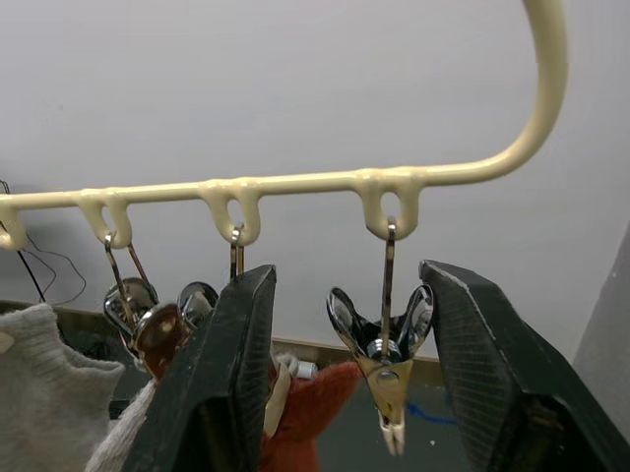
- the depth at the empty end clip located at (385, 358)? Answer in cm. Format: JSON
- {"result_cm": 10.6}
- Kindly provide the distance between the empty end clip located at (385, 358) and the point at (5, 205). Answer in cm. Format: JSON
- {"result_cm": 14.8}
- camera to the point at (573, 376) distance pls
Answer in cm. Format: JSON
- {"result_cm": 6.2}
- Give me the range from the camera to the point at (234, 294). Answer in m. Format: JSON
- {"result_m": 0.080}
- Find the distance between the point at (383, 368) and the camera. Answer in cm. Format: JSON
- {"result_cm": 10.4}
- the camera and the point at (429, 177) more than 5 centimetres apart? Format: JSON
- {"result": true}
